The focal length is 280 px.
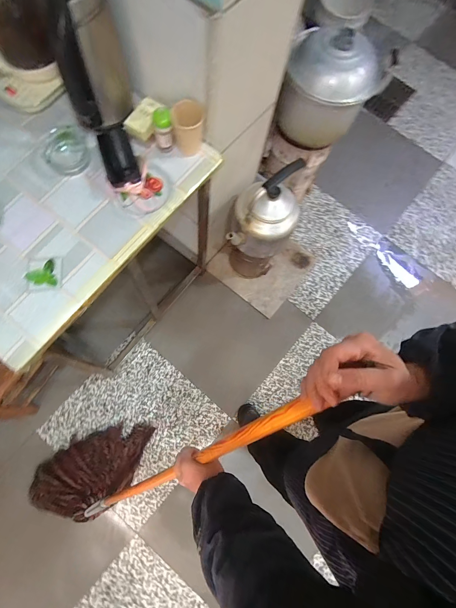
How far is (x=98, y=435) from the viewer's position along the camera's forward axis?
1.026m

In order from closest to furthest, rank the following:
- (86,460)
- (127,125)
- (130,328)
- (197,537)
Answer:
(197,537), (127,125), (86,460), (130,328)

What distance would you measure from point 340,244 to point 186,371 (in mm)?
971

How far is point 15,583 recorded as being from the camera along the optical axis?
896 millimetres

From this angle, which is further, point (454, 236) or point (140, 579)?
point (454, 236)

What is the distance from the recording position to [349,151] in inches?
62.10

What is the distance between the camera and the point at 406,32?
1.988m

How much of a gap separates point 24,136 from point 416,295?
5.263ft

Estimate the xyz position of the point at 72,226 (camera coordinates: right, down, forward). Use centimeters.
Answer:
(-36.4, -17.2, 64.6)

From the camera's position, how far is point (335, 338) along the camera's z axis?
1305mm

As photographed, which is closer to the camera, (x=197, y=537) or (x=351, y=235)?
(x=197, y=537)

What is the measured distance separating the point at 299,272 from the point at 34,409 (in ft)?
4.255

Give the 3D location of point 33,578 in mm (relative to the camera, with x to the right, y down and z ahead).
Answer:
(-818, 1154, 943)

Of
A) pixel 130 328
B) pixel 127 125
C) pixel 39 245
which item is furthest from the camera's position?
pixel 130 328

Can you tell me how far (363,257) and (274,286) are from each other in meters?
0.472

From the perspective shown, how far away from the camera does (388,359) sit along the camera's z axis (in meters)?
0.280

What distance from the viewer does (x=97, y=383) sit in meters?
1.123

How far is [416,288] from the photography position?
1441mm

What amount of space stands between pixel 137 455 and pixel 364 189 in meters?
1.651

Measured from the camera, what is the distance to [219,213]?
1201mm

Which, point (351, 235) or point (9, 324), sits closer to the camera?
point (9, 324)

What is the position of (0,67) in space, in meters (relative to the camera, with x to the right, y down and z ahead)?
(-0.536, -0.539, 0.689)

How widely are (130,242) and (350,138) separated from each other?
144.8 centimetres
